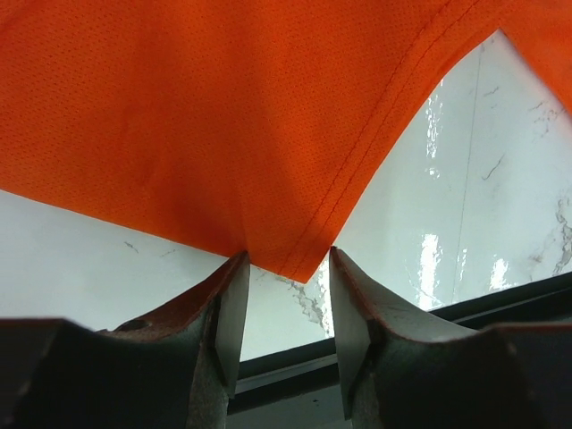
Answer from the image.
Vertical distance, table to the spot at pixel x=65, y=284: 0.0 cm
